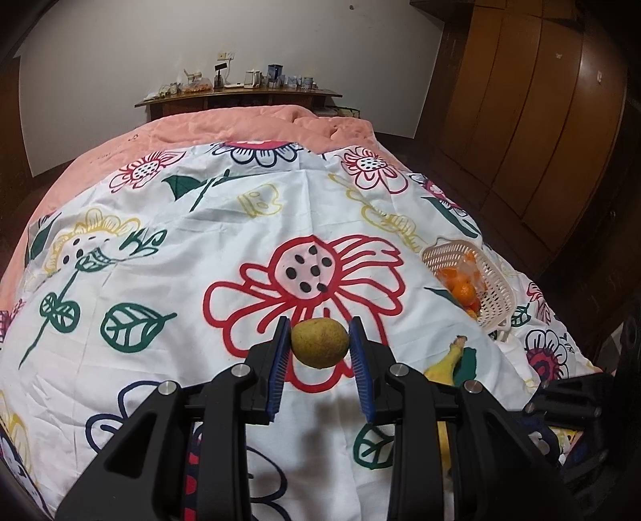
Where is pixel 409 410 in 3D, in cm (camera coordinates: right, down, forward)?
(2.7, 4.4, 6.0)

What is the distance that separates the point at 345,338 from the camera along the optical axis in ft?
0.386

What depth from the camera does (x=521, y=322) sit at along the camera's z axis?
0.308 metres

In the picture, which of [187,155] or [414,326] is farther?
[187,155]

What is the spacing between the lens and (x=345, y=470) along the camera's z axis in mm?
119

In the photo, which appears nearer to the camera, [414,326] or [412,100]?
[414,326]

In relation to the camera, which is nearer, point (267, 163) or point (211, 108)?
point (267, 163)

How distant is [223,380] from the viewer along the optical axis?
74 mm

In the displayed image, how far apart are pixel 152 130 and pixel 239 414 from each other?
1247 mm

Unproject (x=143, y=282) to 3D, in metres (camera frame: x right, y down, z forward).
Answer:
(-0.153, 0.017, 0.176)

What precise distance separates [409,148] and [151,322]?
12.547ft

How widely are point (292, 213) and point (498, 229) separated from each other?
1940 millimetres

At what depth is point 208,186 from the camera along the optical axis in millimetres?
339

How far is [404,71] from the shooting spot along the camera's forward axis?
2.331m

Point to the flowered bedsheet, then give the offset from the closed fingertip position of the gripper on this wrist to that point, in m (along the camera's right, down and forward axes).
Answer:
(200,257), offset (-0.119, -0.041, 0.101)

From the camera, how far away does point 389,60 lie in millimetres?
2191

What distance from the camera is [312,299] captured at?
0.735 feet

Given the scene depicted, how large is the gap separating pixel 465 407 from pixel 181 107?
257.4 cm

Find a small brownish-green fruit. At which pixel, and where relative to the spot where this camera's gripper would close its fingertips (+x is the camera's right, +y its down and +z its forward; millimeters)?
[319,343], offset (1, 4, -17)
